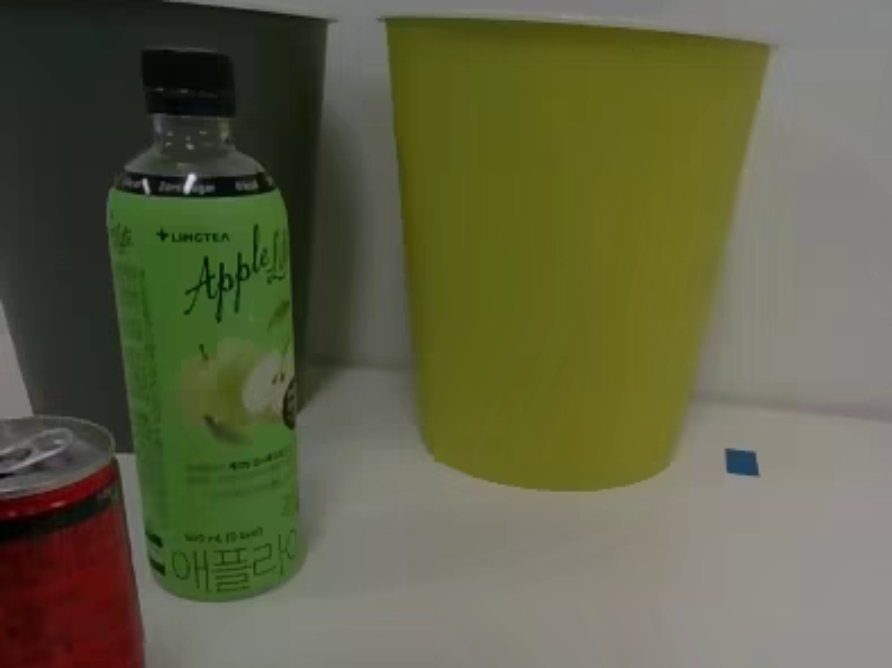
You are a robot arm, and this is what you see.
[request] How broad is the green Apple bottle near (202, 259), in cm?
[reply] 6.0 centimetres.
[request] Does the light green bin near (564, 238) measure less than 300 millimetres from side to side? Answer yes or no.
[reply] Yes.
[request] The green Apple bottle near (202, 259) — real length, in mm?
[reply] 205 millimetres.
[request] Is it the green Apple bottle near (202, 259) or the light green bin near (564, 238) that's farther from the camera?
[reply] The light green bin.
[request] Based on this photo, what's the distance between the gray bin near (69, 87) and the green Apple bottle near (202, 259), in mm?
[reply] 163 millimetres.
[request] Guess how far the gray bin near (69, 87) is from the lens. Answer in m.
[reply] 0.395 metres.
